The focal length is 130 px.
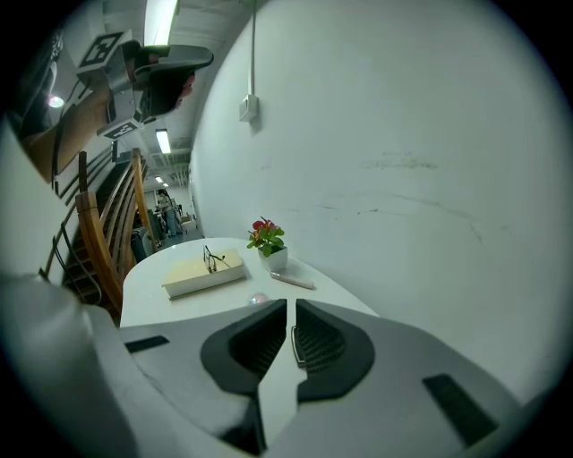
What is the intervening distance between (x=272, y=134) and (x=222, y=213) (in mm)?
886

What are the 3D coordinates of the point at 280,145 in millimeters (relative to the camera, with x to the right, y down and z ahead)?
(-23, -273, 383)

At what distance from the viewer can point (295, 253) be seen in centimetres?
45.0

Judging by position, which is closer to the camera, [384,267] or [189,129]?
[384,267]

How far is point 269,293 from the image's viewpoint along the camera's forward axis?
302mm

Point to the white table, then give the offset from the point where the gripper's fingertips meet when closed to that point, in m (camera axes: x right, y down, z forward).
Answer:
(180, 310), offset (-0.244, 0.133, 0.132)

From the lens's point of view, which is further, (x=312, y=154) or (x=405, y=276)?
(x=312, y=154)

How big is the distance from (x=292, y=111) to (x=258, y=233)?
367 millimetres

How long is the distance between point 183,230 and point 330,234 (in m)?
4.551

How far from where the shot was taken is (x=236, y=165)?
2.167ft

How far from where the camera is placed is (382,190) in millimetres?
212

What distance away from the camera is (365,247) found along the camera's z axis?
26.3 centimetres

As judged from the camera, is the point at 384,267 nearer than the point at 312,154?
Yes

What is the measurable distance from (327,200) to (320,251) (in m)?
0.140

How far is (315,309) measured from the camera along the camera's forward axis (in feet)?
0.272

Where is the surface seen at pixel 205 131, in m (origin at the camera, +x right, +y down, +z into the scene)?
(-0.918, -1.122, 1.155)

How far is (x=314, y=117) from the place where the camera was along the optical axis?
271mm

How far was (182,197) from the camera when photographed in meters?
3.877
